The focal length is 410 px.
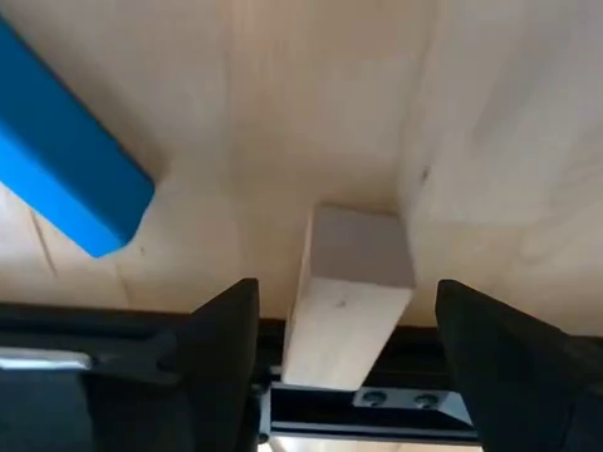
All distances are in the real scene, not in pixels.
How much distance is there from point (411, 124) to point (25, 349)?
6.14 inches

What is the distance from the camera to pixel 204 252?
142 mm

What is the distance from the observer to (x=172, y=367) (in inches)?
2.36

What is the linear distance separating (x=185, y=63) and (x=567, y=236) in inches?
5.01

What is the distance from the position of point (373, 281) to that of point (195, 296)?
0.083 meters

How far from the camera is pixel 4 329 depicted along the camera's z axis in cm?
15.8

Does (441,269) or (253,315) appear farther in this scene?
(441,269)

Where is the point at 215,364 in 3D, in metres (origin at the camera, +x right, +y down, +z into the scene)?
(-0.015, 0.024, 0.070)

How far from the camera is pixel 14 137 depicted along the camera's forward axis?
8.6 cm

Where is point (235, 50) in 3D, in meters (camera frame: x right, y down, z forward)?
(-0.015, -0.041, 0.095)

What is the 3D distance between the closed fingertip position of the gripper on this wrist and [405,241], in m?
0.026

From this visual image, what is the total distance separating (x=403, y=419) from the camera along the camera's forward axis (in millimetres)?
175

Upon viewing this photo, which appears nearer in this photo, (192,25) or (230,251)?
(192,25)

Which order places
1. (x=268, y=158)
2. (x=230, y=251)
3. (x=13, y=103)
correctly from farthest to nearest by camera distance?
(x=230, y=251)
(x=268, y=158)
(x=13, y=103)

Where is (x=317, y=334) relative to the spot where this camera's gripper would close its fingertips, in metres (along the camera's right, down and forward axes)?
(-0.005, 0.011, 0.006)

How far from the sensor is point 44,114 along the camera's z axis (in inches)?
3.67

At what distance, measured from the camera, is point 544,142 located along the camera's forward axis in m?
0.109

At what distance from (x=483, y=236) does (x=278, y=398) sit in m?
0.104

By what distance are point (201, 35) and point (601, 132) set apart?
10.5cm

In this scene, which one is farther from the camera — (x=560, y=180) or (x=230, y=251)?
(x=230, y=251)

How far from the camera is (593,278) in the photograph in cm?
14.6

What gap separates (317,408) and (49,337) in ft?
0.365

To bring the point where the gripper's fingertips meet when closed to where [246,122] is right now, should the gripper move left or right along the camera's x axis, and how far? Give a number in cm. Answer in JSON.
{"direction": "left", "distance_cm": 2.4}

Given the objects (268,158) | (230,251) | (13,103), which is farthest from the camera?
(230,251)

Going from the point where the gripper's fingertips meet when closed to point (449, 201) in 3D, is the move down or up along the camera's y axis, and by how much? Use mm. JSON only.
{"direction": "up", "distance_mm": 28}

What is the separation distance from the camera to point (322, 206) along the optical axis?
125 millimetres

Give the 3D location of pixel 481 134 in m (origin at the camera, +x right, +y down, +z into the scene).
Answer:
(0.048, -0.024, 0.108)
